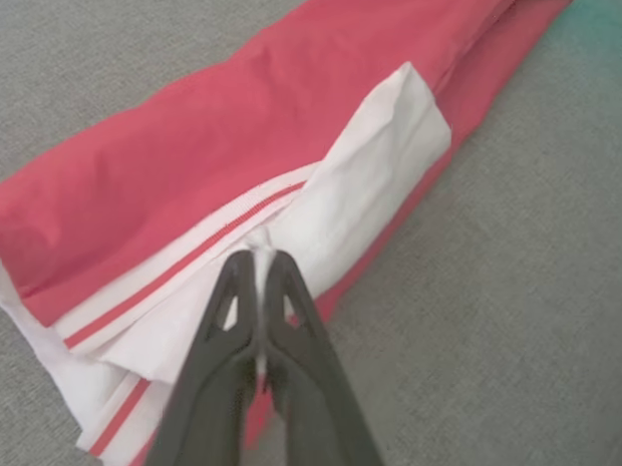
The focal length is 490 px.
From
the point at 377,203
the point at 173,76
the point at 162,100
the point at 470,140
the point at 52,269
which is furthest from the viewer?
the point at 470,140

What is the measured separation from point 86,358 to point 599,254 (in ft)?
0.84

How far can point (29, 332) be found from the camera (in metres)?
0.16

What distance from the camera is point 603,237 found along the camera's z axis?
278 mm

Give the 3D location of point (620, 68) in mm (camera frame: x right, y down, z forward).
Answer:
(216, -115, 357)

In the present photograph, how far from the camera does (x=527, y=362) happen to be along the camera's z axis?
22.8 centimetres

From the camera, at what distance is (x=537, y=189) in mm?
275

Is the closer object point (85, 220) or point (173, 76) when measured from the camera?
point (85, 220)

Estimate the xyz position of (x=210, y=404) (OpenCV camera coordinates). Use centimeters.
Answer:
(-1.4, 2.4, 6.7)

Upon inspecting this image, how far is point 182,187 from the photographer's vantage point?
18.8 cm

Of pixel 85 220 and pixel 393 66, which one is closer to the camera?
pixel 85 220

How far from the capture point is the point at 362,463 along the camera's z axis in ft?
0.20

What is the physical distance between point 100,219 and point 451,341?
0.503 ft

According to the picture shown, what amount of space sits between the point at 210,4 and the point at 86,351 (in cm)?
22.3

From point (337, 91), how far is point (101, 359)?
0.16 meters

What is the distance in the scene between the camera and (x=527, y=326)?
0.24 meters

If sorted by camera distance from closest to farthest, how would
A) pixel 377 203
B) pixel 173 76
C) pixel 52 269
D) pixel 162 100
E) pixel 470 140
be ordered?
pixel 377 203 → pixel 52 269 → pixel 162 100 → pixel 173 76 → pixel 470 140

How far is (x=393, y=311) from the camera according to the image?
216 mm

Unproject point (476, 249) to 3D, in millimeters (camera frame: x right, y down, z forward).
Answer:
(79, 8, 244)

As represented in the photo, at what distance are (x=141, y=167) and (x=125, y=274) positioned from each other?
0.04 metres

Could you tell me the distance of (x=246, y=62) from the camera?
0.23 meters

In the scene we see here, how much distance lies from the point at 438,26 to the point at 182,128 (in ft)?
0.54

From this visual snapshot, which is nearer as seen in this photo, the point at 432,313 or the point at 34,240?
the point at 34,240
